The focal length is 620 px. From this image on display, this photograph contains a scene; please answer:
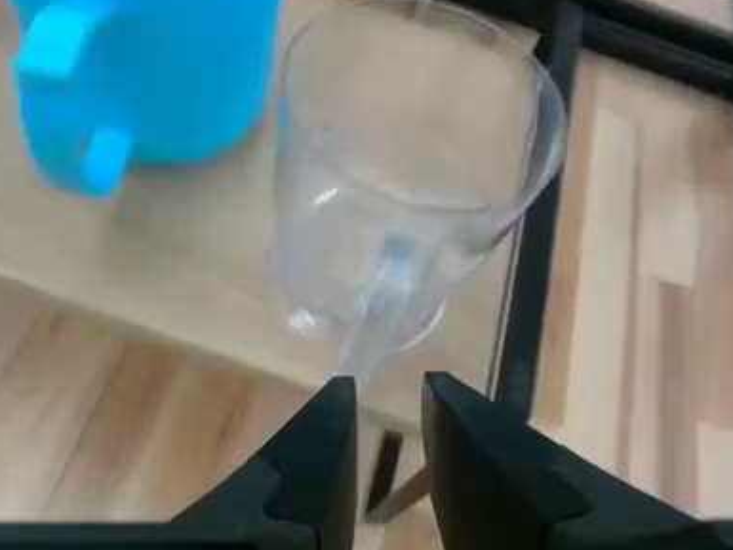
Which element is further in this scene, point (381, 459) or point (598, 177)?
point (598, 177)

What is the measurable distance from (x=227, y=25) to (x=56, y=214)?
9.1cm

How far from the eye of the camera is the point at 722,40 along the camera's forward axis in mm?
593

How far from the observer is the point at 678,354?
0.43m

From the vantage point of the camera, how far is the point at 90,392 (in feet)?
1.07

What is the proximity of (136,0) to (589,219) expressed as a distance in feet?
1.32

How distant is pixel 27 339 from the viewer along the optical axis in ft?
1.09

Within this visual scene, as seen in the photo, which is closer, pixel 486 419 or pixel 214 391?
pixel 486 419

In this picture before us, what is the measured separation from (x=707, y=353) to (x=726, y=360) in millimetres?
14

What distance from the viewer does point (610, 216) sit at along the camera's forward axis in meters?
0.49

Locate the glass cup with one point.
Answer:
(410, 172)

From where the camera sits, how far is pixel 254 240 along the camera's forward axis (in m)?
0.22

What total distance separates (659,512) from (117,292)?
17.8cm

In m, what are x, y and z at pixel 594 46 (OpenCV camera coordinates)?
(0.210, -0.211, 0.589)

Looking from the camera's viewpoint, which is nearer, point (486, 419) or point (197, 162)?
point (486, 419)

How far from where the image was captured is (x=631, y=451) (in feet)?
1.28

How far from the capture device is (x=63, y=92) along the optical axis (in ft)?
0.48

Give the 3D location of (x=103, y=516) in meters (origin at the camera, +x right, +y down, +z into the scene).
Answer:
(-0.132, 0.121, 0.296)
